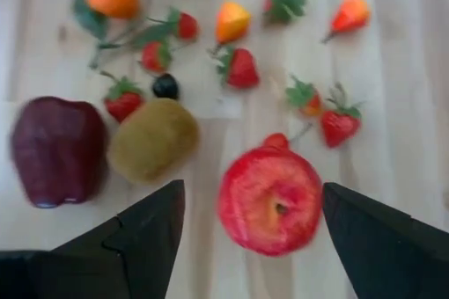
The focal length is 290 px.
- required jaw opening for the magenta-red apple located at 268,200: 7.2 cm.
- Euclidean distance the black berry located at 165,86 to the dark red apple located at 56,151: 9.7 cm.
- closest between the magenta-red apple located at 268,200 and the black berry: The magenta-red apple.
- the brown kiwi depth value: 20.4 cm.
